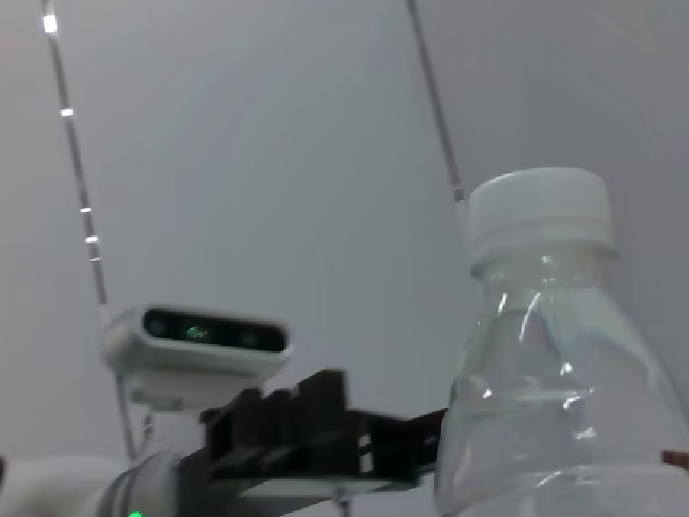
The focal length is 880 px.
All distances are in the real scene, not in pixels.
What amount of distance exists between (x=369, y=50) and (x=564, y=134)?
0.30 metres

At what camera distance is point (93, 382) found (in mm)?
841

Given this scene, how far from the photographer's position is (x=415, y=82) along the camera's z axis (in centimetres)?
101.5

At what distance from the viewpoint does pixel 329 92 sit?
977 mm

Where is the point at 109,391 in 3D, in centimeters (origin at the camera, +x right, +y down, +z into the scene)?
(-22.2, 12.5, 84.4)

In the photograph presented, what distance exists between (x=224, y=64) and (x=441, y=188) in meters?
0.28

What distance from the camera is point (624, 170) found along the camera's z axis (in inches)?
28.72

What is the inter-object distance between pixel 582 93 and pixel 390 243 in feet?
0.96

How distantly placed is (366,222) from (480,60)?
0.21 meters

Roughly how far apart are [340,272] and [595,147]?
0.31 meters

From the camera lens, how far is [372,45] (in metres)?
1.00

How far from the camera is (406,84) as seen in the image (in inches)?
39.79

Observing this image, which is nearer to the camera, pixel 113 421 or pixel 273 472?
pixel 273 472

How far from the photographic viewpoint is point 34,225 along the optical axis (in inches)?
33.39

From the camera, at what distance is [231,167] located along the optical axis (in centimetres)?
92.5

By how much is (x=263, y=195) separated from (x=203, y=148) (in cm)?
7.8

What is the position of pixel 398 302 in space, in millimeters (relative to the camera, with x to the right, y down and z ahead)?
(59, 49, 963)

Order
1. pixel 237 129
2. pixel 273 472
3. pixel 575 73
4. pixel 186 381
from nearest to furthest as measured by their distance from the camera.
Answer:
pixel 273 472 < pixel 186 381 < pixel 575 73 < pixel 237 129

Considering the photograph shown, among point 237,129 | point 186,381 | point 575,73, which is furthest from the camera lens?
point 237,129

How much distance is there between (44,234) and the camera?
2.788 ft

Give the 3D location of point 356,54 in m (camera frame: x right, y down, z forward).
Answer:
(0.013, -0.232, 0.994)

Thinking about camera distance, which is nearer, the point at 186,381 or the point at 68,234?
the point at 186,381

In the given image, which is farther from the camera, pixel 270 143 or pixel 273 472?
pixel 270 143
